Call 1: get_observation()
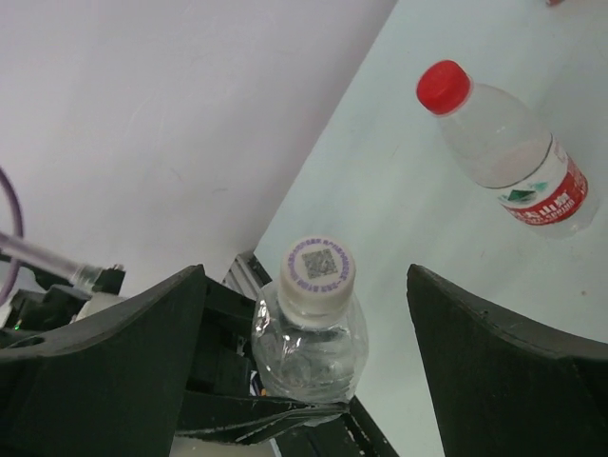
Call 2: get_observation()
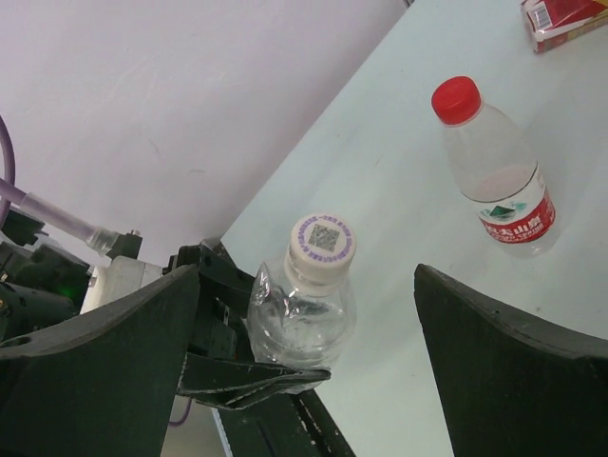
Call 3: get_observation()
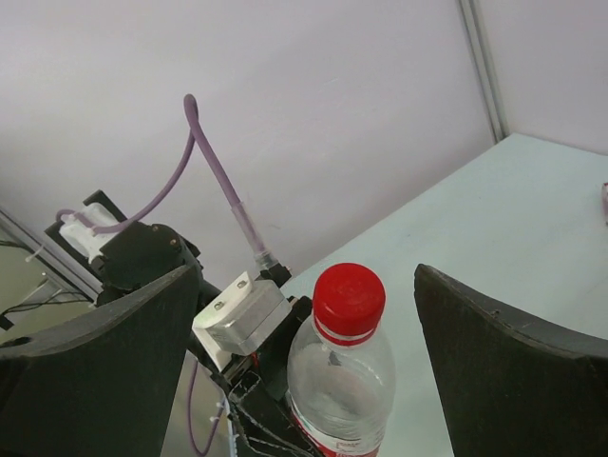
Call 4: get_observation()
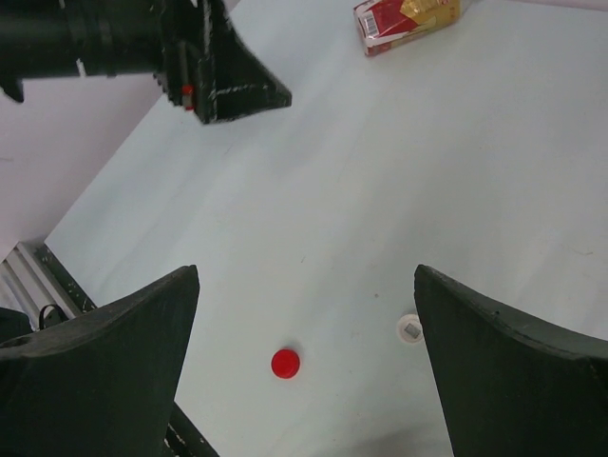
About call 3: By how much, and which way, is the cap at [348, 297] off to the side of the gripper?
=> Looks like 1.9 centimeters right.
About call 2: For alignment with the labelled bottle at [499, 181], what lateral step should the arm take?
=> 15.6 centimeters right, roughly.
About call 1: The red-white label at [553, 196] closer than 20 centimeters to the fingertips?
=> No
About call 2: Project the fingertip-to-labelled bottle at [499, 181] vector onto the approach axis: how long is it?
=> About 13.8 centimeters.
